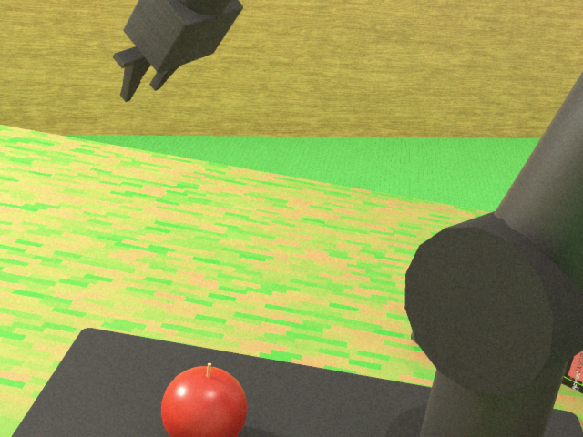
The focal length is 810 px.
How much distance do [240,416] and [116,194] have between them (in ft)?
1.566

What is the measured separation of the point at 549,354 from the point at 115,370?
35.7cm

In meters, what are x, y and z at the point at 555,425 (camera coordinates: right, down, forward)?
(0.216, 0.170, 0.664)

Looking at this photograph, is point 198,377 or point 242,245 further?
point 242,245

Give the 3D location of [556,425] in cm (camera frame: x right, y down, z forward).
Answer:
(21.7, 17.0, 66.4)

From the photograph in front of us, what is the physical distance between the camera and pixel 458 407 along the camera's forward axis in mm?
507

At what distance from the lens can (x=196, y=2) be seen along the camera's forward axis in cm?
64.2

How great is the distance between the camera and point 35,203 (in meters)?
0.921

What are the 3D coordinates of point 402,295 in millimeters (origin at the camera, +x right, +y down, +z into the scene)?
(115, 80, 839)

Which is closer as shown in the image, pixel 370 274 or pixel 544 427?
pixel 544 427

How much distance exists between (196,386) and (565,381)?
354 millimetres

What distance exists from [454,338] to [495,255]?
0.062 metres

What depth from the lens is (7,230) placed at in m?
0.851

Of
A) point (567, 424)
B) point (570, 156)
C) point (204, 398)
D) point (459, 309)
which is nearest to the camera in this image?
point (570, 156)

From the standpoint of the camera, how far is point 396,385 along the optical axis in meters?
0.685

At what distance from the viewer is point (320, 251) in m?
0.907

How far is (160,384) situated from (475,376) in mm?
274

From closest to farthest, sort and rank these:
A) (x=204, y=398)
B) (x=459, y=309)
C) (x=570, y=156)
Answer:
(x=570, y=156), (x=459, y=309), (x=204, y=398)

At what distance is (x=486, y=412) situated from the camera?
49.7 cm

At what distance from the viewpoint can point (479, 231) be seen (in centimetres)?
45.1

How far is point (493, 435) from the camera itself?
0.501 meters

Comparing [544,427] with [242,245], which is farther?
[242,245]

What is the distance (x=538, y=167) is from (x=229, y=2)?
1.043ft
